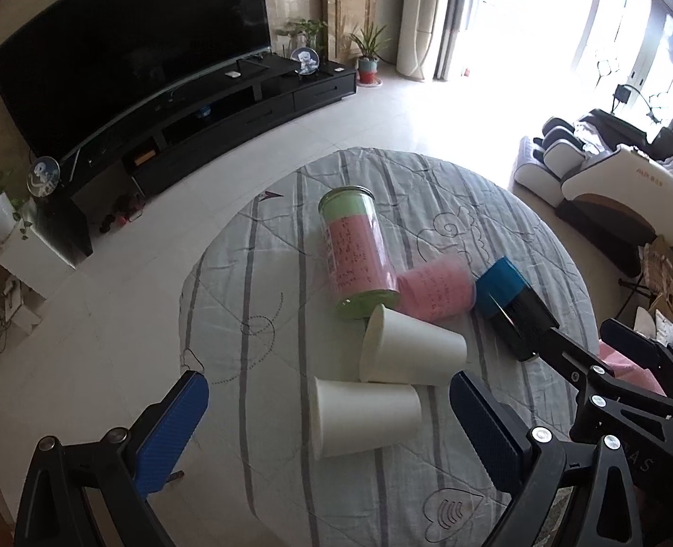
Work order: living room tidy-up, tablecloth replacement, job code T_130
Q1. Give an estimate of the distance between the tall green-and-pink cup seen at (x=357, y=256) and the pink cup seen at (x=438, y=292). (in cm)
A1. 8.4

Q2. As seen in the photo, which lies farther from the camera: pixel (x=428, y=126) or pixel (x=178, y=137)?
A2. pixel (x=428, y=126)

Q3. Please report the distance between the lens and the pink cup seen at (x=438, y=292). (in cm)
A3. 26.5

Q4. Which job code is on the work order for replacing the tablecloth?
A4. The job code for the tablecloth replacement is T_130.

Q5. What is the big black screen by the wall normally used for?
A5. Watching shows and films

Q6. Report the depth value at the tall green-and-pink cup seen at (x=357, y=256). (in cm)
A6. 26.9

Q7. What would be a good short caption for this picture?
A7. Robot grippers over a cluttered round table

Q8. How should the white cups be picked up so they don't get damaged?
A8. Grip them gently around the sides so they aren't crushed.

